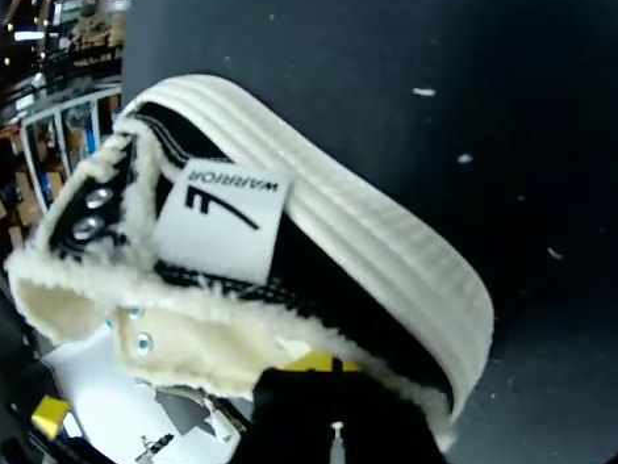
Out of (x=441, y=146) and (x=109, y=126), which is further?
(x=109, y=126)

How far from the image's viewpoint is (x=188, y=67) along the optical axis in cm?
15.6

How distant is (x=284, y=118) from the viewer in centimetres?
11.3

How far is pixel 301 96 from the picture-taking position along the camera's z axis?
0.335 feet

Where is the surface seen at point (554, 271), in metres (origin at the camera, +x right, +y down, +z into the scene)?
(0.074, 0.012, 0.059)

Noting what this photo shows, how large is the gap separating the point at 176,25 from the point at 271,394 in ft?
0.794

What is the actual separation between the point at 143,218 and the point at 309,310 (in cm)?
5.6

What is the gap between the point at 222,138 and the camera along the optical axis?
0.097 metres

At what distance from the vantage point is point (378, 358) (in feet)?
0.195

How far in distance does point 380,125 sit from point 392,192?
0.92 inches

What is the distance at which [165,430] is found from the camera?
6.874 ft

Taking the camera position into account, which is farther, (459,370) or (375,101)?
(375,101)

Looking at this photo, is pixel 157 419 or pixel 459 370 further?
pixel 157 419

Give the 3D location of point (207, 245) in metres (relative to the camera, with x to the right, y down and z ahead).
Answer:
(-0.027, 0.003, 0.070)

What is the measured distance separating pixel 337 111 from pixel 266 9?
0.065 m

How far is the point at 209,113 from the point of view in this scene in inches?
4.11

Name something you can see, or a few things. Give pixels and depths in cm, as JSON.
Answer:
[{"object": "shoe", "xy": [291, 255], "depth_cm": 7.4}]

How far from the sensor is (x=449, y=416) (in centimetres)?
5.7
